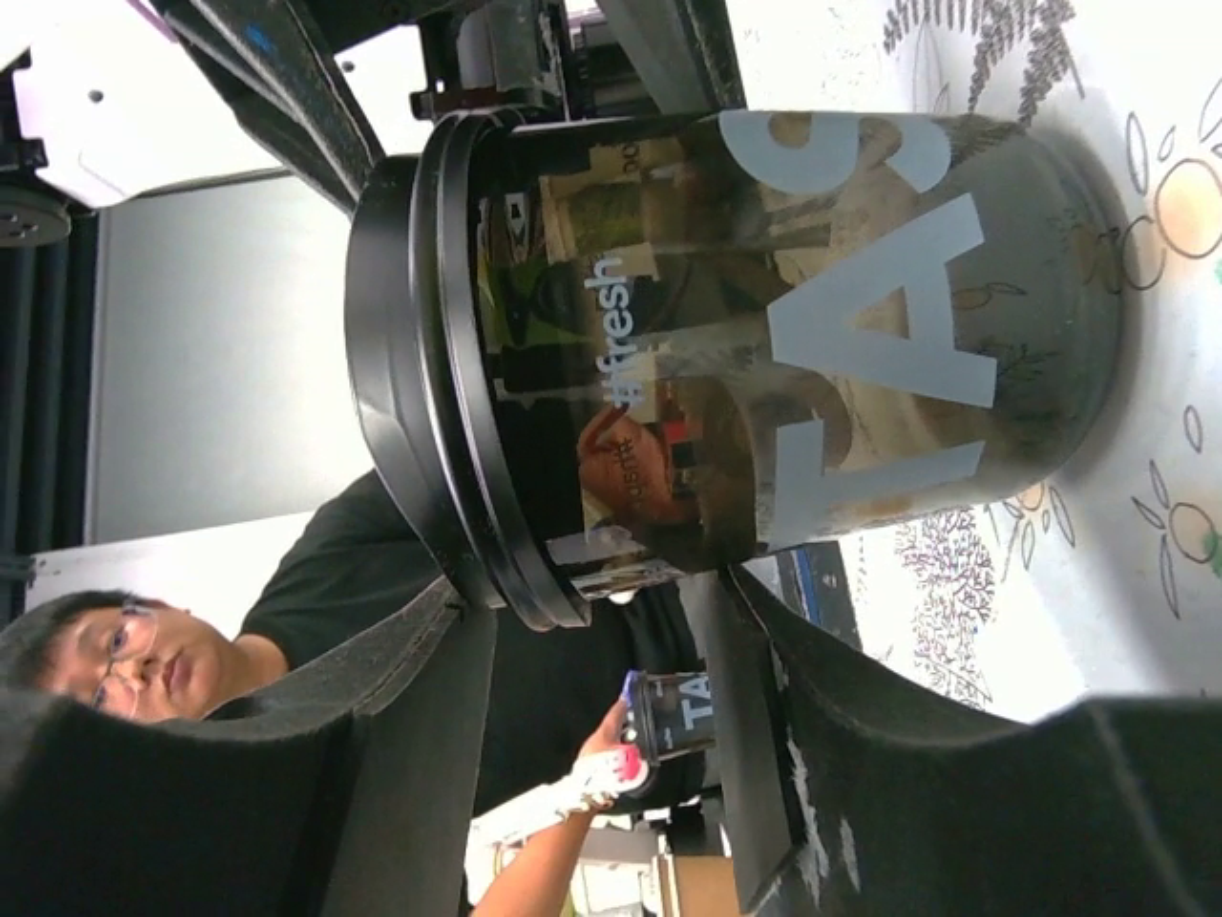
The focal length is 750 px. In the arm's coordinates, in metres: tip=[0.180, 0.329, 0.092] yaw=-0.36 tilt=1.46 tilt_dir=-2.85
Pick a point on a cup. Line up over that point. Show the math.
Cup: at (764, 325)
Going straight down, the gripper lands at: (1014, 503)
Gap right in the image ≈ -0.031 m
Gap up in the image ≈ 0.052 m
Image right, in the arm's axes = (cos(yaw), sin(yaw)) = (cos(-0.36), sin(-0.36)) = (0.936, -0.352)
Image up, in the arm's axes = (-sin(yaw), cos(yaw)) = (0.352, 0.936)
Move = gap right * image right + gap up * image up = -0.031 * (0.936, -0.352) + 0.052 * (0.352, 0.936) = (-0.011, 0.060) m
Goal = tip + move = (0.180, 0.329) + (-0.011, 0.060) = (0.169, 0.389) m
Distance to move = sqrt((-0.011)^2 + 0.060^2) = 0.061 m
Lined up before moving (within 0.02 m)? 0.061 >= 0.02, so no
